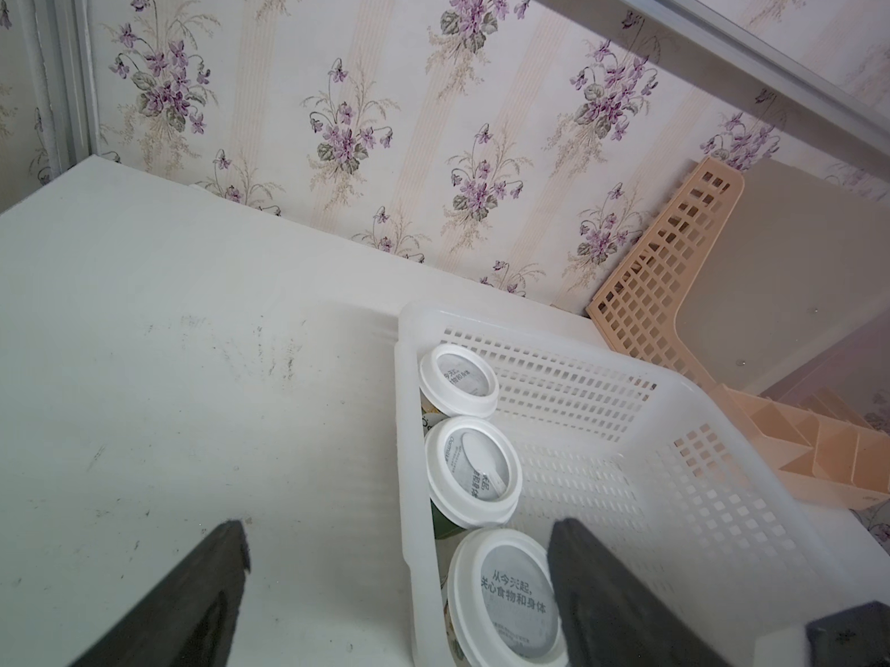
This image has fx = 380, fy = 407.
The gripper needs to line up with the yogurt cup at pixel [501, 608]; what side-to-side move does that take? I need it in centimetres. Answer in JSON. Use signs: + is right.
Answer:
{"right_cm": 5.5}
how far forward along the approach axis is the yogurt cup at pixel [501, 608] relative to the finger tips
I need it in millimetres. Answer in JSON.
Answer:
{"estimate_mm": 58}
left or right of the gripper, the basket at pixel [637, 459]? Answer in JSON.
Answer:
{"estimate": "right"}
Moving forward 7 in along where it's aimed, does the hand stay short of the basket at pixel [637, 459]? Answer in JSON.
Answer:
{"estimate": true}
